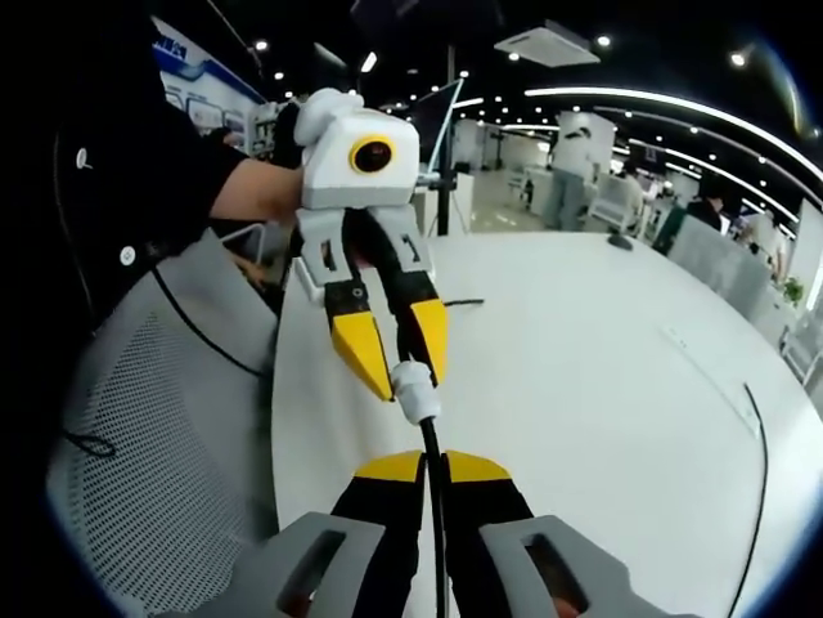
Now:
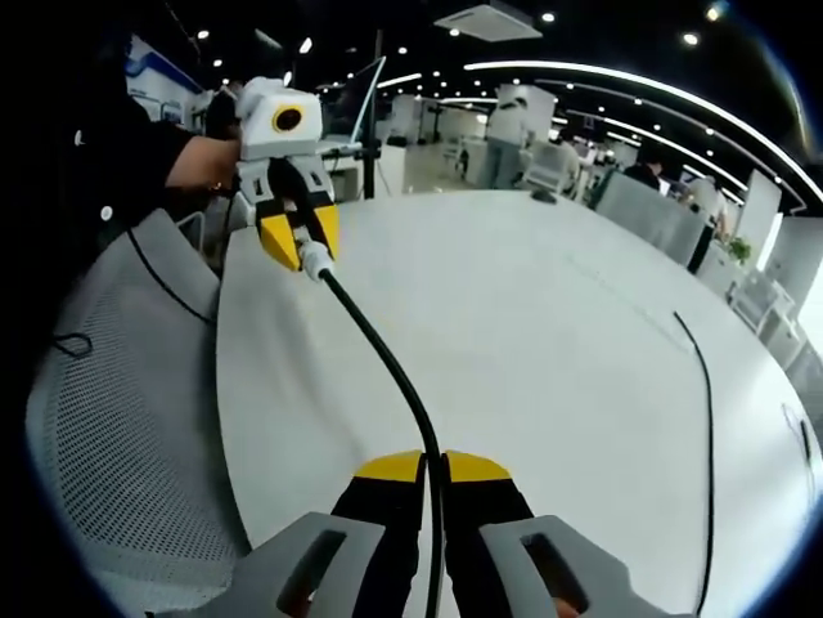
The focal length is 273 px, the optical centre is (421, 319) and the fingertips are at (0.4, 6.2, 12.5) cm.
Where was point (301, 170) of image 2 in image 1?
[388, 230]
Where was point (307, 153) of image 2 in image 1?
[398, 205]
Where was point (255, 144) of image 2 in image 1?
[323, 188]
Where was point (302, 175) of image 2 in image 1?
[391, 239]
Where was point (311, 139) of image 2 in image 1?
[405, 187]
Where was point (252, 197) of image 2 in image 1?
[319, 272]
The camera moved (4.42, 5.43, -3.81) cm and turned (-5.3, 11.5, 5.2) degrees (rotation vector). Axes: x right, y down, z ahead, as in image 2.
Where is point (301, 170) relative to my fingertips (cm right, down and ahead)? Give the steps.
In image 1: (388, 230)
Lens distortion: too large to triangulate
Estimated depth ≈ 20.3 cm
Right of the camera ≈ -10.9 cm
Down from the camera ≈ -13.5 cm
Offset = (right, down, depth) − fingertips = (-10.9, -13.5, 20.3) − (0.4, 6.2, 12.5) = (-11.3, -19.7, 7.8) cm
Is that point where the fingertips would close? no
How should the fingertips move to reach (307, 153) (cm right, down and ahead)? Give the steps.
In image 1: (398, 205)
Lens distortion: too large to triangulate
Estimated depth ≈ 21.0 cm
Right of the camera ≈ -10.9 cm
Down from the camera ≈ -15.9 cm
Offset = (right, down, depth) − fingertips = (-10.9, -15.9, 21.0) − (0.4, 6.2, 12.5) = (-11.3, -22.1, 8.5) cm
Is that point where the fingertips would close? no
